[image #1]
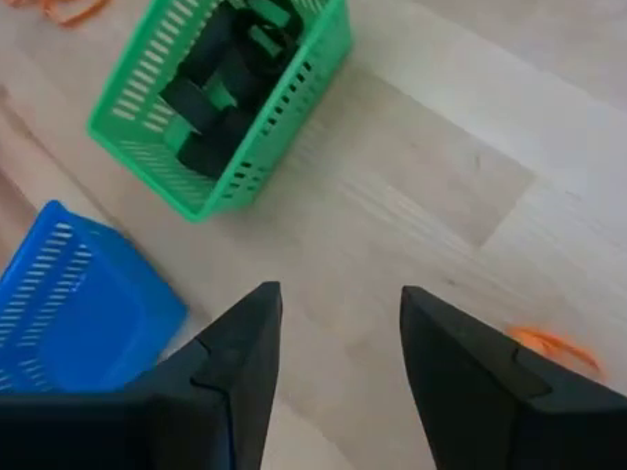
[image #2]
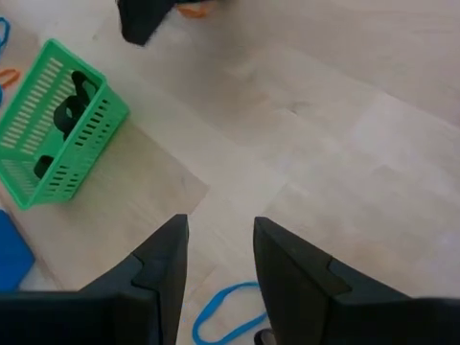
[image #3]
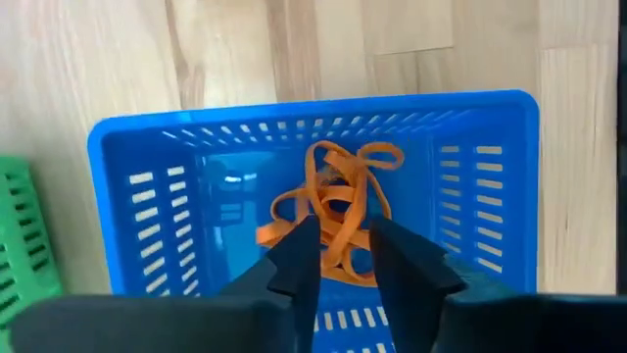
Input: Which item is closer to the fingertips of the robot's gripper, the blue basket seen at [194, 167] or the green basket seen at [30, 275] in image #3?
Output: blue basket
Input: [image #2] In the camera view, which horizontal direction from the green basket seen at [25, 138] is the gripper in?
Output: right
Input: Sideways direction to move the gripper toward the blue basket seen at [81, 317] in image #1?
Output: left
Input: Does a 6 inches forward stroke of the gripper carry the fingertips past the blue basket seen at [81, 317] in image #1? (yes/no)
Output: No
